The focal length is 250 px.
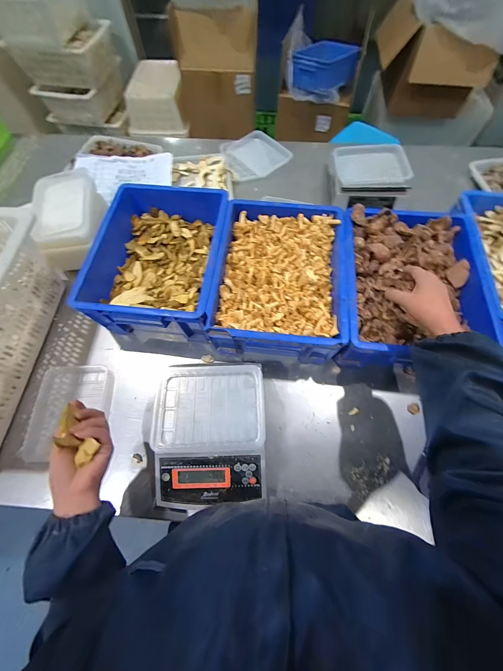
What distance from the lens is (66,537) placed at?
317 millimetres

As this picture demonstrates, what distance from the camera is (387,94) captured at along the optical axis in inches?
62.71

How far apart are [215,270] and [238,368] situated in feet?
0.658

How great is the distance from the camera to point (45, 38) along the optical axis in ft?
3.972

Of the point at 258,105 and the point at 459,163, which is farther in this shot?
the point at 258,105

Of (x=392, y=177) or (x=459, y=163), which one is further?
(x=459, y=163)

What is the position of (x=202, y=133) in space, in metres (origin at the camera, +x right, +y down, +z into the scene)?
(-0.301, -1.250, 1.559)

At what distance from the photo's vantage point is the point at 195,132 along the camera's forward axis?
156.2 centimetres

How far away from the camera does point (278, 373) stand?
0.559m

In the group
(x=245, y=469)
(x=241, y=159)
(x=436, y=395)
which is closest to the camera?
(x=436, y=395)

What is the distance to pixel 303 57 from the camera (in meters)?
1.328

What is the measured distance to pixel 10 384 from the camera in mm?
527

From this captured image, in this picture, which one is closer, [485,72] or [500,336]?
[500,336]

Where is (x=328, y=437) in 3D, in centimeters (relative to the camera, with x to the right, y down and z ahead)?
(15.4, 20.4, 50.3)

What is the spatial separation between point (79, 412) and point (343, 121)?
78.98 inches

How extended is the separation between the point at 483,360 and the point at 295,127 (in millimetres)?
1773

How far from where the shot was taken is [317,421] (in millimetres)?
515

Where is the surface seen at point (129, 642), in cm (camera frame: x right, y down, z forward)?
(-8.6, 21.7, 17.8)

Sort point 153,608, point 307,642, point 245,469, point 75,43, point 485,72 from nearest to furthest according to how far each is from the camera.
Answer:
point 307,642, point 153,608, point 245,469, point 75,43, point 485,72

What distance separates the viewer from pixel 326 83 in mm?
1376

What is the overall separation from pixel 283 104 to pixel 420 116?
3.206 ft

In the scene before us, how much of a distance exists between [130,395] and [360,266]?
56.3 centimetres

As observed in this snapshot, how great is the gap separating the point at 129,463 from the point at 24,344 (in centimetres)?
34.7
